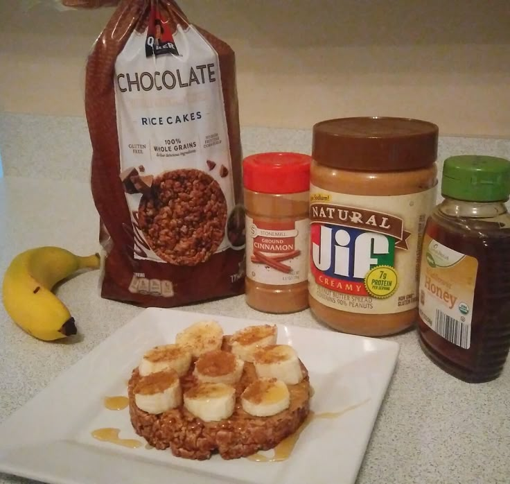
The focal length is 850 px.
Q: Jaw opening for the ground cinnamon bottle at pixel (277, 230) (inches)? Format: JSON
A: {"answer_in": 1.7}
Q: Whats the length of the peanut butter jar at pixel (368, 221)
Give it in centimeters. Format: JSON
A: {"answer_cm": 14.2}
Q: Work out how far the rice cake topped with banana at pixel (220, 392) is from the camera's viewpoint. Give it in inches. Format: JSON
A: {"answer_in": 18.8}
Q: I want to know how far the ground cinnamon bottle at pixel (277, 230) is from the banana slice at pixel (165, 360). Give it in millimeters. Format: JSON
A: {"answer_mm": 137}
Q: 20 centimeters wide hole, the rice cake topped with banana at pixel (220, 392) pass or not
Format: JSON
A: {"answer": true}
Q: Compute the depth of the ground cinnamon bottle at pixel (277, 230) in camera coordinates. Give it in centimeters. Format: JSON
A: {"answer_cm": 59.7}
